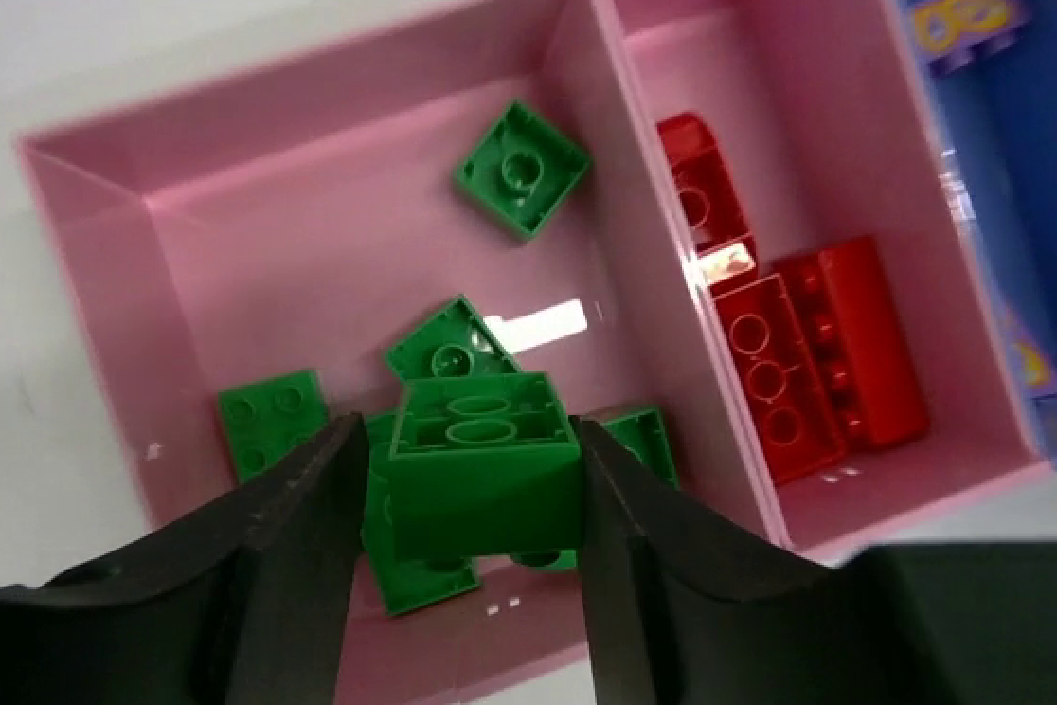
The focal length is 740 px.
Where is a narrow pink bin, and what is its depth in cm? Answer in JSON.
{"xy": [758, 21], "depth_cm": 25.5}
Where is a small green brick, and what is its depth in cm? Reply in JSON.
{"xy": [408, 584], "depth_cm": 23.9}
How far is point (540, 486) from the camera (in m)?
0.121
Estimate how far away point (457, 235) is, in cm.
25.3
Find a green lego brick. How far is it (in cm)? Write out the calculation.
Pixel: (525, 163)
Opposite edges: (483, 140), (561, 202)
Size in pixels = √((561 − 483)² + (202 − 140)²) = 100 px
Physical size ≈ 3.2 cm
Depth = focal length × physical size ÷ size in pixels = 740 × 3.2 ÷ 100 = 23.7 cm
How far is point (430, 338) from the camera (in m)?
0.242
